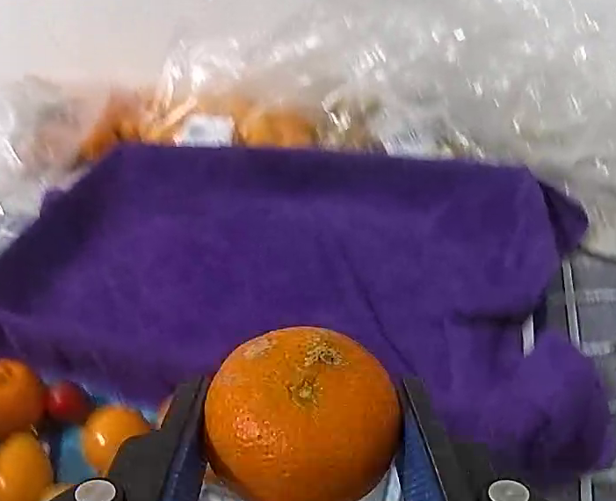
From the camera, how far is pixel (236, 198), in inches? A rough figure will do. 16 in or so.
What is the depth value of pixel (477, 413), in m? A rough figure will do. Pixel (477, 413) sits about 0.20 m away.
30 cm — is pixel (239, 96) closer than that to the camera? No
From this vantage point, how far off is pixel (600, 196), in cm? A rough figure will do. It's roughly 37 cm from the lens.
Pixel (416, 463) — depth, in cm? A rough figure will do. It's 9 cm away.
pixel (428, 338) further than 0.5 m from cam No
